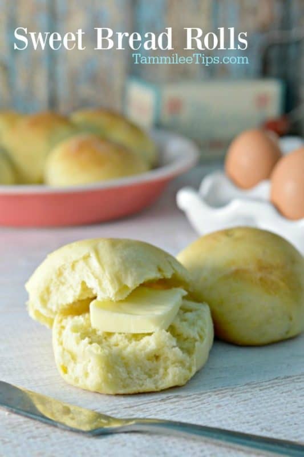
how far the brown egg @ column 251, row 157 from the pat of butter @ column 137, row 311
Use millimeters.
256 mm
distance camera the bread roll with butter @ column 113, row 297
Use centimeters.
50.8 cm
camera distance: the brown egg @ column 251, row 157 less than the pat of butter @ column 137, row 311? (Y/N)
N
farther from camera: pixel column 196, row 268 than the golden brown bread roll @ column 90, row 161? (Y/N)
N
